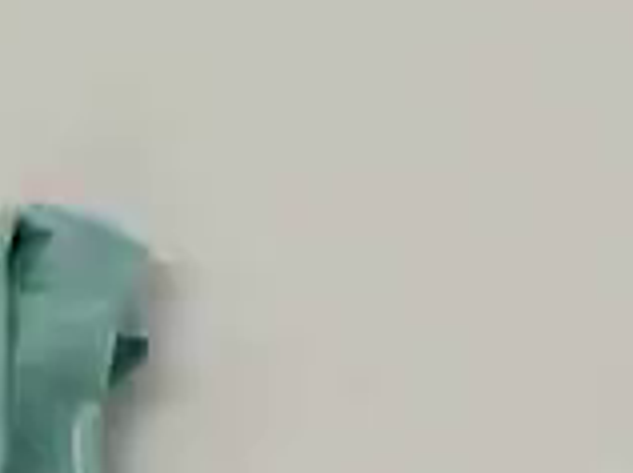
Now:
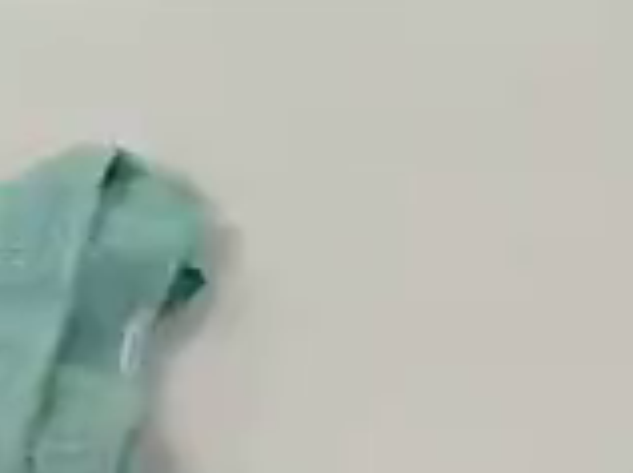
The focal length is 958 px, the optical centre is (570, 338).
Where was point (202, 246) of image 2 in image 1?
[138, 303]
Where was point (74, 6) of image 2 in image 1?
out of view
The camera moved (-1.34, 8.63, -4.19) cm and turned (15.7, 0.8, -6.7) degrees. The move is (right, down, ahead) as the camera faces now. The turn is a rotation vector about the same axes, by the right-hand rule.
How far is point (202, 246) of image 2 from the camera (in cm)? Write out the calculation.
Same point in image 1: (138, 303)
Lens distortion: small
With the camera's turn undone = (138, 303) rotated by (-15.7, -0.8, 6.7) degrees = (104, 517)
Shift in y = 517 - 246 = 271 px
Pixels from centre = 517 - 338 = 179 px
Depth = (focal length · move down - pixels from centre · move ahead) / shift = (958 · 8.63 - 179 · (-4.19)) / 271 = (8267.54 - (-750.01)) / 271 = 9017.55 / 271 = 33.3 cm
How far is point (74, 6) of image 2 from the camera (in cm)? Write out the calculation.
Same point in image 1: out of view, so can't triangulate
Depth by eye ≈ 44.0 cm
